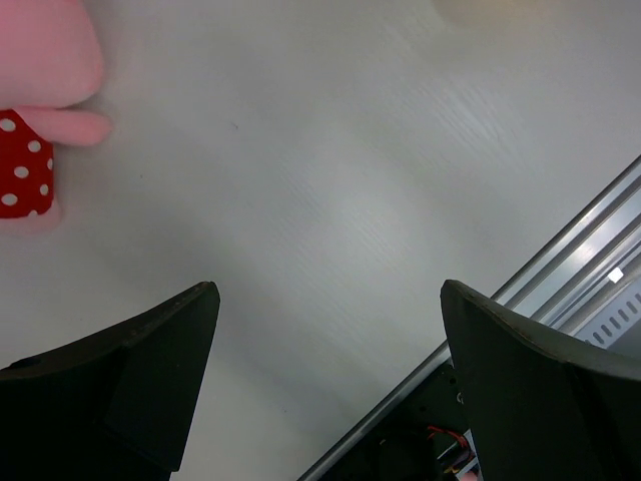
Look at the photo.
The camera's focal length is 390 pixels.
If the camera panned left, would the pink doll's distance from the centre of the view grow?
No

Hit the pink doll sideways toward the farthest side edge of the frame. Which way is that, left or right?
Right

